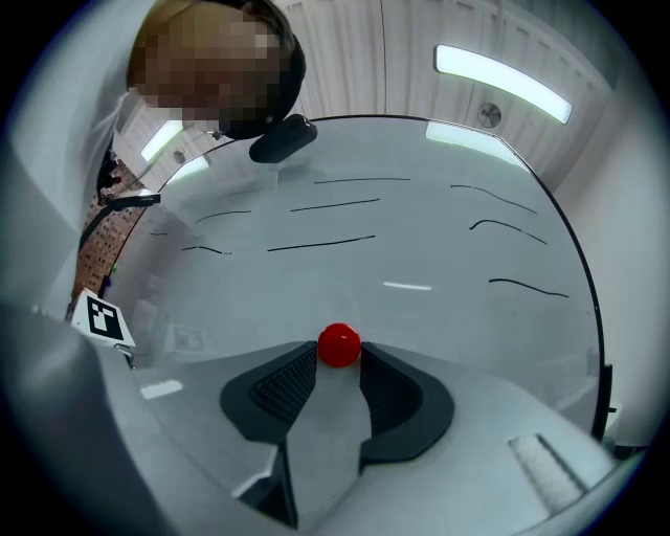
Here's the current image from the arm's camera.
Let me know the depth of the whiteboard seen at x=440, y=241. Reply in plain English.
Along the camera's viewing axis, the whiteboard seen at x=440, y=241 is 0.180m out.
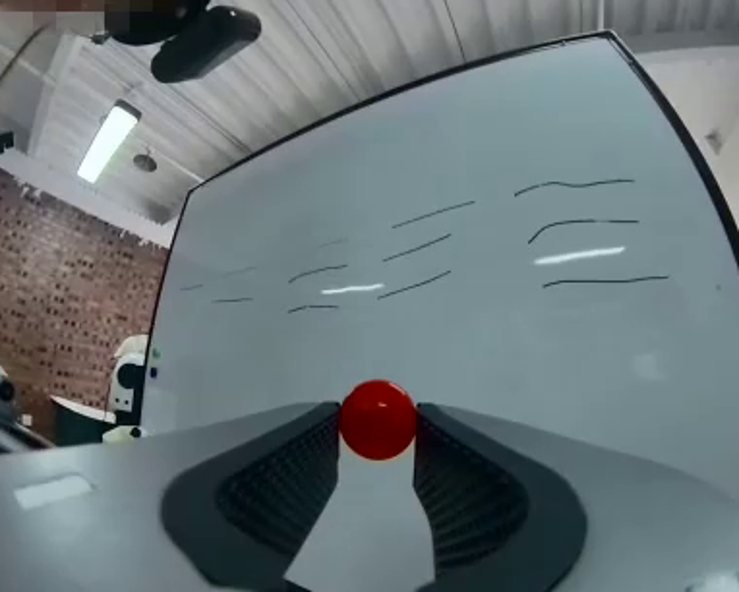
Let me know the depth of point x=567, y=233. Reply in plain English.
Along the camera's viewing axis, point x=567, y=233 is 0.308m out.
